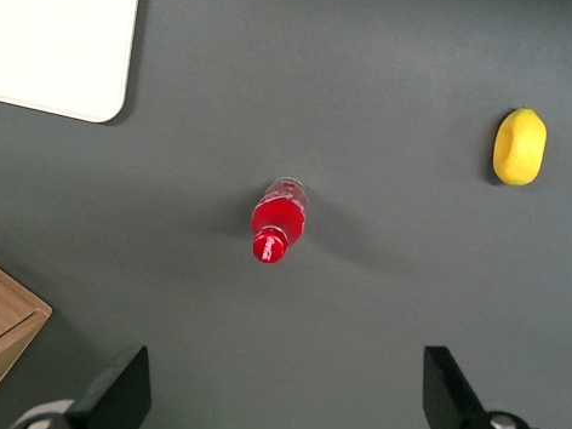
Input: Someone faces the lens and wants the red bottle seen at (278,223). Starting from the yellow lemon seen at (520,144), which way should they reach, their left or right?
Output: Right
Input: Measuring in pixels up from the bottom edge of the photo, is the yellow lemon seen at (520,144) at a lesser height than the red bottle seen at (278,223)?
Output: No
Input: Suppose the frame were flipped horizontally; would the yellow lemon seen at (520,144) then be rightward of the red bottle seen at (278,223)?
Output: No
